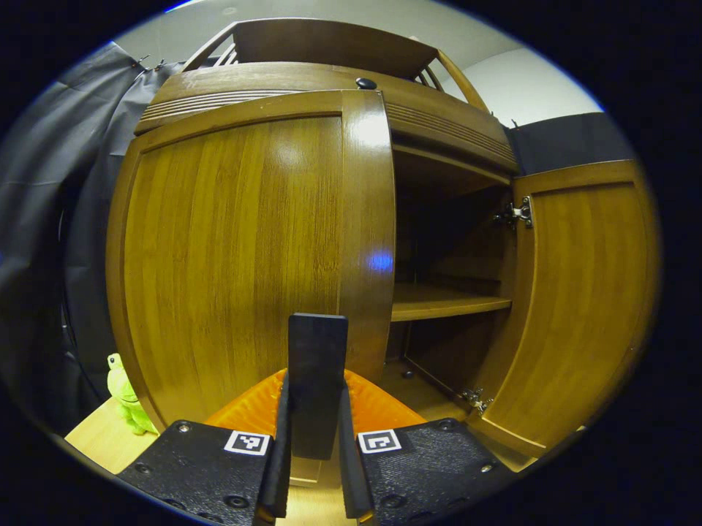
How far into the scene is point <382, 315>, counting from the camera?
~13.0 cm
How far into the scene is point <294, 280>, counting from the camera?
~13.3 cm
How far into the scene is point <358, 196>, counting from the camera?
~13.0 cm
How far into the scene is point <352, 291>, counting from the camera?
~13.1 cm
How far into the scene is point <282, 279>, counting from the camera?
~13.3 cm
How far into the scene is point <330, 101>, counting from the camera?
~12.4 cm
